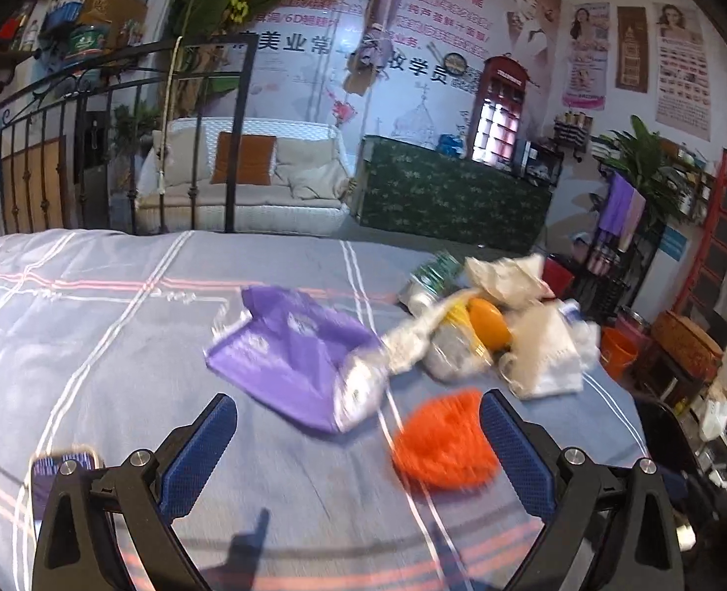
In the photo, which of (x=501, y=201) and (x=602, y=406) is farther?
(x=501, y=201)

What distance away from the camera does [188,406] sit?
19.0cm

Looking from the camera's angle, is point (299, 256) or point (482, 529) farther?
point (299, 256)

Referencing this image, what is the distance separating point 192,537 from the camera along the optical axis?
0.374ft

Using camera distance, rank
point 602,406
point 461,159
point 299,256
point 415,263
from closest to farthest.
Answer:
point 602,406 → point 299,256 → point 415,263 → point 461,159

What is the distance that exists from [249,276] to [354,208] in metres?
2.286

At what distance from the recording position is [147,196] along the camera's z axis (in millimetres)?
1162

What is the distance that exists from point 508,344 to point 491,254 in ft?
7.779

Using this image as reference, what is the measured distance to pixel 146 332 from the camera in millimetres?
240

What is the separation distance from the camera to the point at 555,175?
2.466 meters

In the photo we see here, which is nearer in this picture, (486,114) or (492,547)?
(492,547)

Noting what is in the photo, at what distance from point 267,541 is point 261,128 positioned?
2016 millimetres

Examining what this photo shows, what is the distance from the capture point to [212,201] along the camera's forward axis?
4.233 ft

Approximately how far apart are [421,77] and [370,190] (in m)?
1.247

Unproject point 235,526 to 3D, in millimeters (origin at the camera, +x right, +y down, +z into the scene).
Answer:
(-78, 139, 131)

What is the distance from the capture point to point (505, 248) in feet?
8.936

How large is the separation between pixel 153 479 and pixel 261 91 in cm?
277.2

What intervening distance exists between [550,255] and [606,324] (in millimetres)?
599

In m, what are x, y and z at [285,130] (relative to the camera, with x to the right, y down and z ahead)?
(-0.488, -1.050, 1.678)

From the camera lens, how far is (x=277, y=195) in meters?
1.403

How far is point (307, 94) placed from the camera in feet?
6.999

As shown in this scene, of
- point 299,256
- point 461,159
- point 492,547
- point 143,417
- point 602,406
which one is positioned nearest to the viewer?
point 492,547

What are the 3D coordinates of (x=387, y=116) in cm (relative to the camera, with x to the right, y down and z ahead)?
(22.1, -159.6, 235.1)
